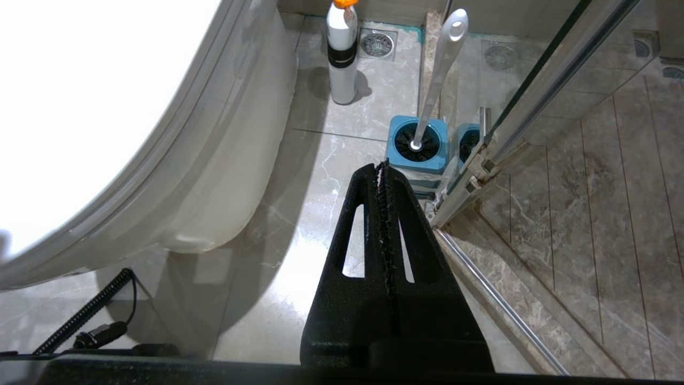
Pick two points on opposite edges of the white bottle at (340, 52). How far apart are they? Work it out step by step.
Real span: about 5.6 cm
Opposite edges: (327, 52), (356, 52)
Apparent span = 356 - 327 = 29 px
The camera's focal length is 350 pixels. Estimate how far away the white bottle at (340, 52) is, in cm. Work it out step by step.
Depth = focal length * real span / apparent span = 350 * 5.6 / 29 = 67.6 cm
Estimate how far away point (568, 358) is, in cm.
56.6
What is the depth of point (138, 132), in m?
0.30
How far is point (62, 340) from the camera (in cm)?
62.4
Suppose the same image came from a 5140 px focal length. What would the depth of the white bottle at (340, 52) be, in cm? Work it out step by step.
Depth = focal length * real span / apparent span = 5140 * 5.6 / 29 = 992.6 cm
